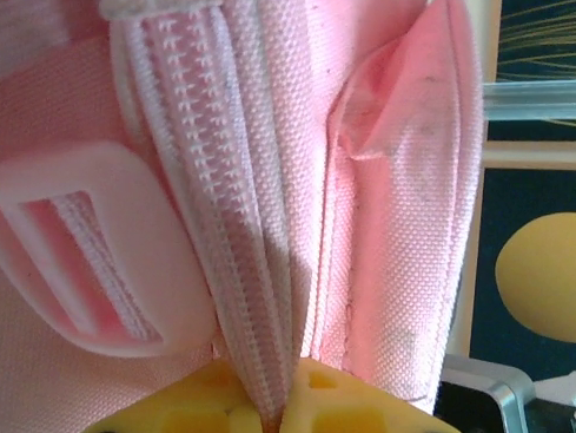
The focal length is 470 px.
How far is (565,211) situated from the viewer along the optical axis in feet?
2.248

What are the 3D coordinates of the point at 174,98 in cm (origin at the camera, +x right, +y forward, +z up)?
(-1.5, 5.9, 1.5)

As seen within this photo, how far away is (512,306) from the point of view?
0.680 metres

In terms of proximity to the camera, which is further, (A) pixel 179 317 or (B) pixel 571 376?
(B) pixel 571 376

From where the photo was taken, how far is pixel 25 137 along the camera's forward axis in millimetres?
69

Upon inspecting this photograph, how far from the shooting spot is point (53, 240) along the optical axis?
0.069 metres

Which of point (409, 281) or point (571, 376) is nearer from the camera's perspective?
point (409, 281)

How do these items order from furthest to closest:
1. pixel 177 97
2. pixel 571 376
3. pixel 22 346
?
pixel 571 376 → pixel 22 346 → pixel 177 97

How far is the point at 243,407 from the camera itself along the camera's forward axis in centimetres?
7.1

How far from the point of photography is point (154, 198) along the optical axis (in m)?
0.068

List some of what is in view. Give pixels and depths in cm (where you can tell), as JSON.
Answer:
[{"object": "pink plastic strap buckle", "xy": [86, 264]}, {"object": "zipper", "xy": [223, 164], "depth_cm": 6.4}]

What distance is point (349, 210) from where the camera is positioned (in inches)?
4.19

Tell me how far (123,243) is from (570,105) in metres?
0.783

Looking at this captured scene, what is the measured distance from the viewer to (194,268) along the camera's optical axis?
0.074 metres

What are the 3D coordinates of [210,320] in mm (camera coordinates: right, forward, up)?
(-13, 78, -17)

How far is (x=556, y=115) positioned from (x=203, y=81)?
776 millimetres

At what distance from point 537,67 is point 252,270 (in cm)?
72.6
